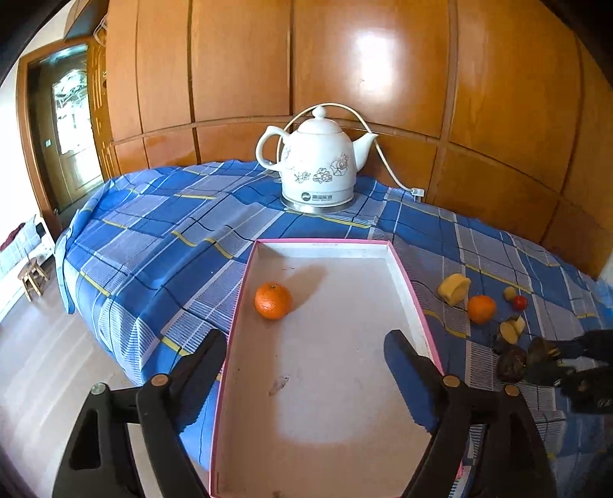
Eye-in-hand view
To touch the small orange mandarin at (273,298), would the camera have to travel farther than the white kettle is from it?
No
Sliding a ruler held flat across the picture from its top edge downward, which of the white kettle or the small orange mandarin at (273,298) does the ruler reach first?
The white kettle
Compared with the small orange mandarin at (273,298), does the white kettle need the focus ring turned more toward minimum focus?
No
